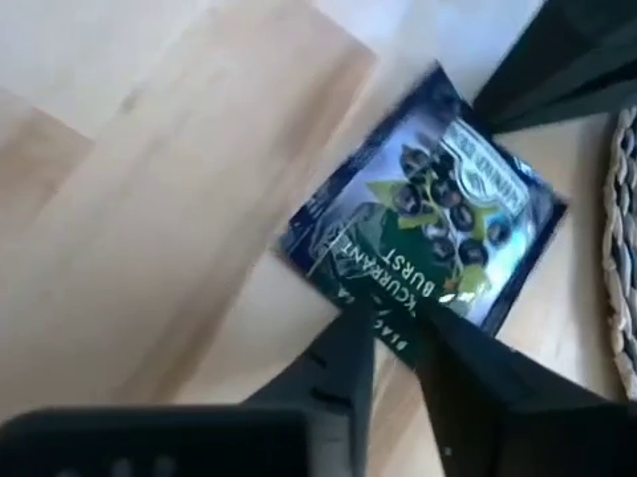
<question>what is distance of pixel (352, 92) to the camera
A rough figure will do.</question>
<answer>Its depth is about 13 cm.</answer>
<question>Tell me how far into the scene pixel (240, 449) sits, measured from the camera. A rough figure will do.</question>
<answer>Pixel (240, 449) sits about 4 cm away.</answer>
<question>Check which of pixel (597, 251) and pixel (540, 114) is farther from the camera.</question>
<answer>Pixel (597, 251), it's more distant.</answer>
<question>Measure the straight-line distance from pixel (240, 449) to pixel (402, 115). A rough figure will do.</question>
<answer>It's about 11 cm.</answer>
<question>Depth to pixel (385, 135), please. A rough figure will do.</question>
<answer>It's about 13 cm away.</answer>
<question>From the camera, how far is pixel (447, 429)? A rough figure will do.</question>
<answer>Roughly 8 cm.</answer>
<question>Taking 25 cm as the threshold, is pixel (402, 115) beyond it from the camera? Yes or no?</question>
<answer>no</answer>
